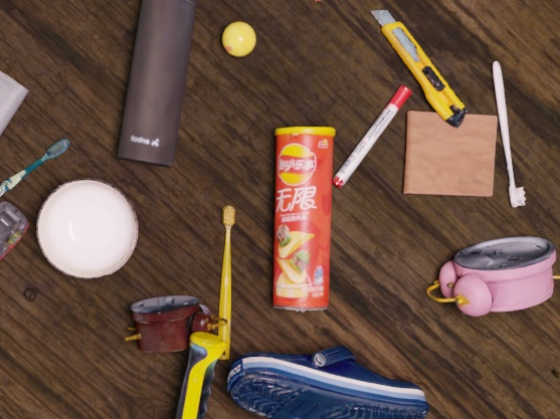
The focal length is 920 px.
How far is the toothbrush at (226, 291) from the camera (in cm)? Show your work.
Edge pixels: (229, 204), (223, 360)
Actual size across the view ≈ 19.1 cm
Size in the image = √((229 - 223)² + (360 - 204)²) = 156 px
Depth = focal length × actual size / size in the image = 920 × 19.1 / 156 = 112.6 cm
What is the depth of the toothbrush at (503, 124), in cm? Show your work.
Edge pixels: (498, 61), (518, 207)
Actual size across the view ≈ 18.1 cm
Size in the image = √((518 - 498)² + (207 - 61)²) = 147 px
Depth = focal length × actual size / size in the image = 920 × 18.1 / 147 = 113.3 cm
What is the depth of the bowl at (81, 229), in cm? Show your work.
Edge pixels: (36, 229), (138, 229)
Actual size across the view ≈ 12.2 cm
Size in the image = 138 - 36 = 102 px
Depth = focal length × actual size / size in the image = 920 × 12.2 / 102 = 110.0 cm
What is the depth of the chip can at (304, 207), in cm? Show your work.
Edge pixels: (305, 126), (300, 311)
Actual size across the view ≈ 22.1 cm
Size in the image = √((305 - 300)² + (311 - 126)²) = 185 px
Depth = focal length × actual size / size in the image = 920 × 22.1 / 185 = 109.9 cm
